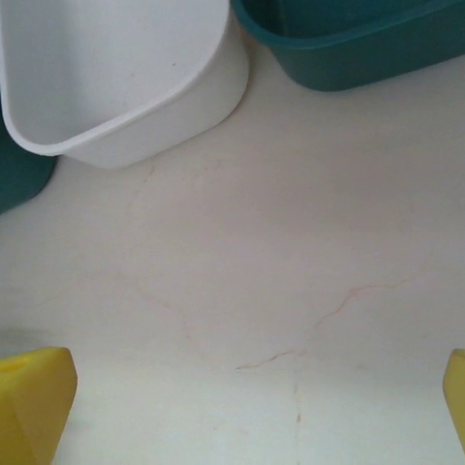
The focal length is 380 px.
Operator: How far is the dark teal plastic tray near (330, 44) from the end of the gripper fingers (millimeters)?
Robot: 150 mm
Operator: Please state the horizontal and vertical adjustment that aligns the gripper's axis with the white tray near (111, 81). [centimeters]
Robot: left by 11.8 cm / up by 4.4 cm
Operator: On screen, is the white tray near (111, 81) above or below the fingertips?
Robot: above
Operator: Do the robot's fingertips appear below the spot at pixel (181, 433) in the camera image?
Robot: no
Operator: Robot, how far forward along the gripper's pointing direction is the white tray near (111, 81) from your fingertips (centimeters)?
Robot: 25.4 cm
